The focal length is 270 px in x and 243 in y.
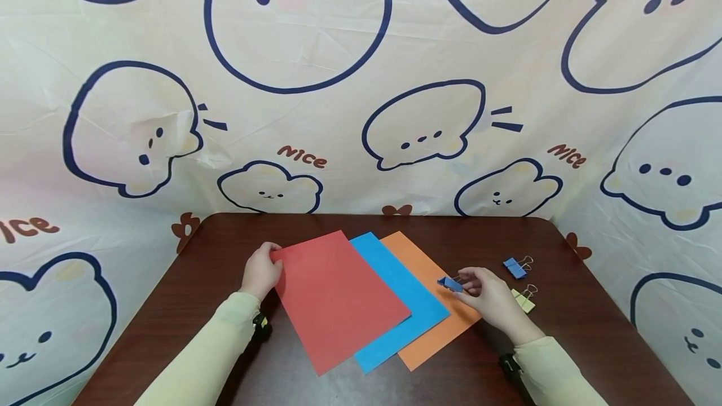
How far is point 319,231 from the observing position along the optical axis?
2.402 feet

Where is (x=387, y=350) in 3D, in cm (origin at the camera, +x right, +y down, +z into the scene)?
(3.6, 29.5, 48.7)

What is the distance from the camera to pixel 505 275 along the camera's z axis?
0.625m

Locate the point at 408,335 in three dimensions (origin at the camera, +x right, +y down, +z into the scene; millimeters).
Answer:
(77, 278, 509)

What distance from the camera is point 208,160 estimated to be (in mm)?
603

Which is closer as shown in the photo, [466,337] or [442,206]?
[466,337]

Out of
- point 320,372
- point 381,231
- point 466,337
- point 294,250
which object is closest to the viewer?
point 320,372

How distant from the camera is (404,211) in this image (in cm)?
78.1

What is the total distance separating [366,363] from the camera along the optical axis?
0.471 metres

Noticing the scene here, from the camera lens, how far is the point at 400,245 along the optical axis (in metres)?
0.678

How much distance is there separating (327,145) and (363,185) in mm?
173

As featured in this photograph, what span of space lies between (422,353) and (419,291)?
5.26 inches

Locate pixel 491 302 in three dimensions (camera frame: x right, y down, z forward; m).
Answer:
(0.211, 0.188, 0.459)

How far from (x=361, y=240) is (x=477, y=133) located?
398 millimetres

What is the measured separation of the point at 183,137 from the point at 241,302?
0.394m

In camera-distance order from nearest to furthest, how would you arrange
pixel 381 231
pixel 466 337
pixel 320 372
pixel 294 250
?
pixel 320 372 < pixel 466 337 < pixel 294 250 < pixel 381 231

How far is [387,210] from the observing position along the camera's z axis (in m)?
0.776

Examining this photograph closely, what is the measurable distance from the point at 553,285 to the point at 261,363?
624 millimetres

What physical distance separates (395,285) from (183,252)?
1.677ft

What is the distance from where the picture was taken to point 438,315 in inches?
21.22

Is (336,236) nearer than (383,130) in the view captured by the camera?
No

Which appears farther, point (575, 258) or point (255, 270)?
point (575, 258)

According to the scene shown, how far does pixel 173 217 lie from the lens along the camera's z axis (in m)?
0.625
